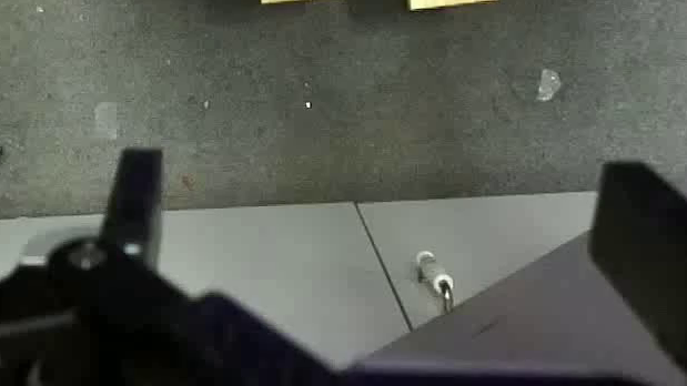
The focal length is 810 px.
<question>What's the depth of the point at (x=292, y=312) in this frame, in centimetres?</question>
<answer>Roughly 81.8 cm.</answer>
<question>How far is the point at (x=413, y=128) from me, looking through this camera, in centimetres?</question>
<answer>Somewhere near 153.4 cm.</answer>
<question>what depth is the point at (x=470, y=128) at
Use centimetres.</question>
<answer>That's 153.7 cm.</answer>
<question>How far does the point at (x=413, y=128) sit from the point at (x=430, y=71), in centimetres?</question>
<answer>It's about 10.8 cm.</answer>
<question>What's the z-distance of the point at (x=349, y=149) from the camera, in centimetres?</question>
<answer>I'd say 153.4 cm.</answer>
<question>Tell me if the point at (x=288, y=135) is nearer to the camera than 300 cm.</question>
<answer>yep</answer>
